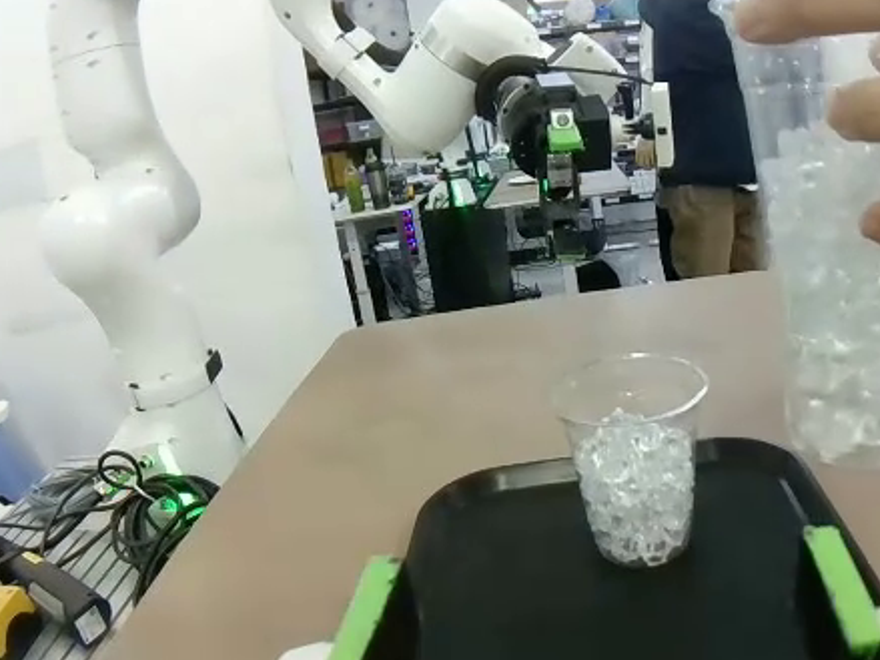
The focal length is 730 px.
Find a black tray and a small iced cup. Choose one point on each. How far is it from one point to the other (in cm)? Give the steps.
Black tray: pixel (510, 630), depth ≈ 36.2 cm
Small iced cup: pixel (632, 458), depth ≈ 37.9 cm
Gap in the image plane ≈ 11.1 cm
Depth gap = 37.9 - 36.2 = 1.7 cm
Distance = √(gap in the image plane² + depth gap²) = √(11.1² + 1.7²) = 11.2 cm
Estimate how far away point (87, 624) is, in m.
0.550
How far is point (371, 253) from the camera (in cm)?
334.1
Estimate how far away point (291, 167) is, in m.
1.709
